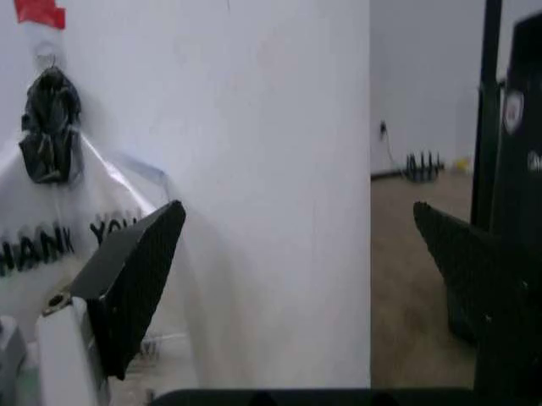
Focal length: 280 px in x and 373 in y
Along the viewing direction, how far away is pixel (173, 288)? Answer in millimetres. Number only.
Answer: 393
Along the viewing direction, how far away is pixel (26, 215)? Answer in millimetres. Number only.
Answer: 378
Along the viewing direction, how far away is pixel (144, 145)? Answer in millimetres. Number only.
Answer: 430
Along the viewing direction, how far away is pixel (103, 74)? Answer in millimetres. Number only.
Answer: 403
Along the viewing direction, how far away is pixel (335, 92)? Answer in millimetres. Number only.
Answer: 490
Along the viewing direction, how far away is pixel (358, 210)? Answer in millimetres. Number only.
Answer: 536
